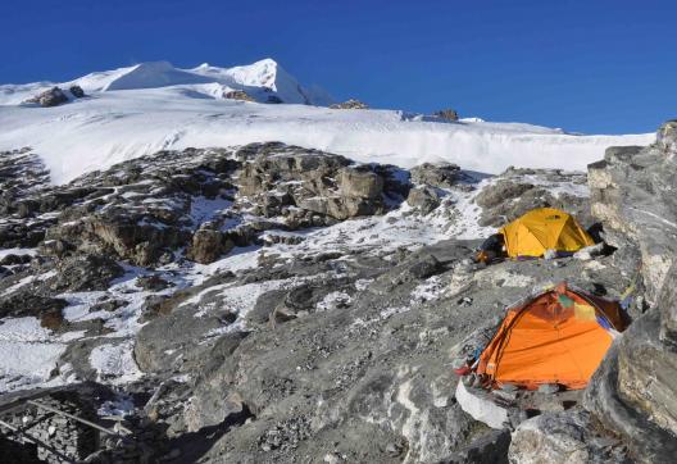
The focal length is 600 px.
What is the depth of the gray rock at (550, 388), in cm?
1061.3
